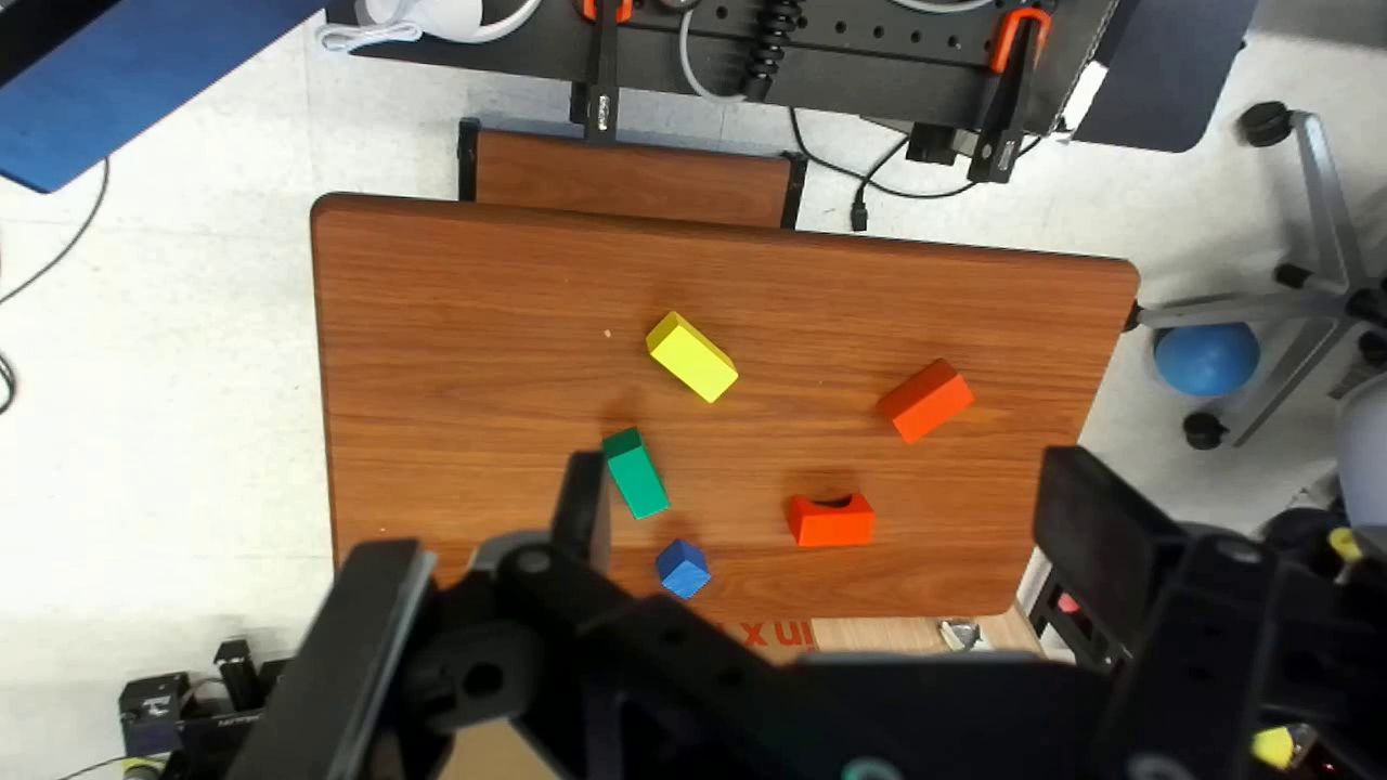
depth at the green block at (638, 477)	57 cm
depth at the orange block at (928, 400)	61 cm
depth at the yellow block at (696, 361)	56 cm
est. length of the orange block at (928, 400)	6 cm
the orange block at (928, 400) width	4 cm
